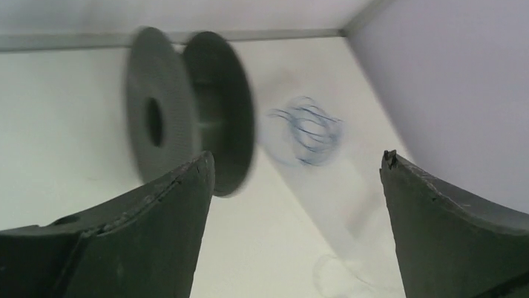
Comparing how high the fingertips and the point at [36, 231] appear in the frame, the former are higher.
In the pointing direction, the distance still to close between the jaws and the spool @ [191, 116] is 11.0 cm.
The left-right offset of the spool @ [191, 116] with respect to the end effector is 10.0 cm to the left.
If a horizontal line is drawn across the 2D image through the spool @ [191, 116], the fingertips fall below it.
